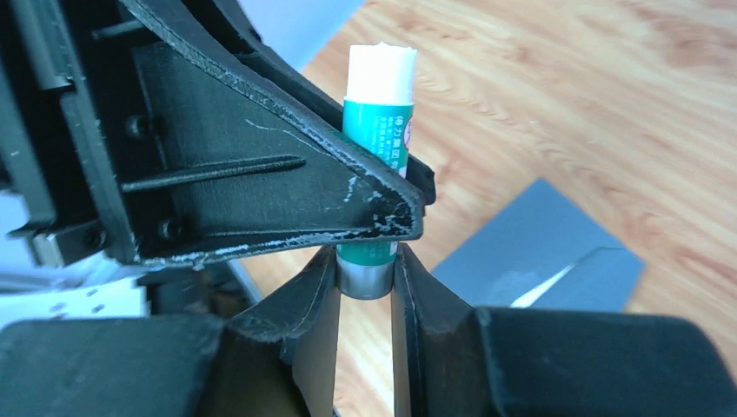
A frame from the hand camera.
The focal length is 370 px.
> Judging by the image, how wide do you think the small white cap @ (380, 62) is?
1.7 centimetres
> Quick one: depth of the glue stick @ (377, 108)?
9.7 centimetres
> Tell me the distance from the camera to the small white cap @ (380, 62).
9.5 centimetres
